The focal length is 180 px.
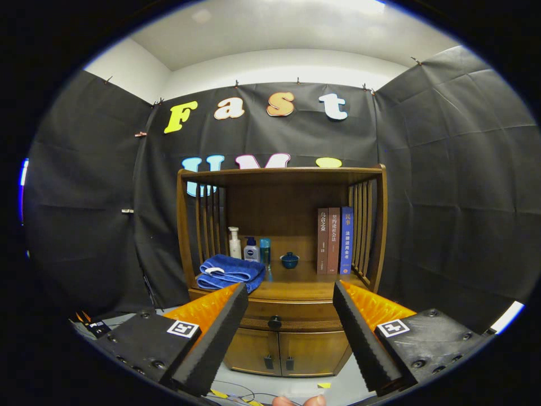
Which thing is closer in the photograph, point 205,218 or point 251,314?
point 251,314

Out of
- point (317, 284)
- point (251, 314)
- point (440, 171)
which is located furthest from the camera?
point (440, 171)

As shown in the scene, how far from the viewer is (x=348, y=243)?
1.889ft

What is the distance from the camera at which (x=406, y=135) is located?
0.834 metres

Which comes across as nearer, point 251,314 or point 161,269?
point 251,314

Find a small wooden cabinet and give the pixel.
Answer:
(287, 349)

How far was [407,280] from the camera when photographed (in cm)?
75.1

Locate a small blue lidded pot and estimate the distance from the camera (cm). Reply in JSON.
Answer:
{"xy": [289, 260], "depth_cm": 66.8}

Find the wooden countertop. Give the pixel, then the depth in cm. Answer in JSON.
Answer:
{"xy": [298, 289], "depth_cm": 49.4}

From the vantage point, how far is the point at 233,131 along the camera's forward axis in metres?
1.188

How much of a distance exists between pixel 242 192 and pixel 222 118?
79.5 cm

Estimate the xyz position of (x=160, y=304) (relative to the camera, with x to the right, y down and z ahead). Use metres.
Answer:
(-1.016, 0.995, 1.176)

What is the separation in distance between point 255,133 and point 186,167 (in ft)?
1.824

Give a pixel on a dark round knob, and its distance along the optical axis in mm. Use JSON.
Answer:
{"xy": [275, 322], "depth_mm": 400}

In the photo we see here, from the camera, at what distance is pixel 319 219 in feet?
1.983

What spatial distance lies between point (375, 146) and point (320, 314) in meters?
1.203

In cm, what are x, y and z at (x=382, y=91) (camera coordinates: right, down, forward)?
(82.6, -102.9, 97.6)

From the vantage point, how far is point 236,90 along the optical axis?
120.7cm

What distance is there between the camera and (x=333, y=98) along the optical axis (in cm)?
112.1

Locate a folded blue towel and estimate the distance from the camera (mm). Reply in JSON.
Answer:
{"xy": [229, 272], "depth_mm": 515}

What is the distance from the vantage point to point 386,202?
1.282 feet

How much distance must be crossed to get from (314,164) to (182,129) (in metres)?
1.056
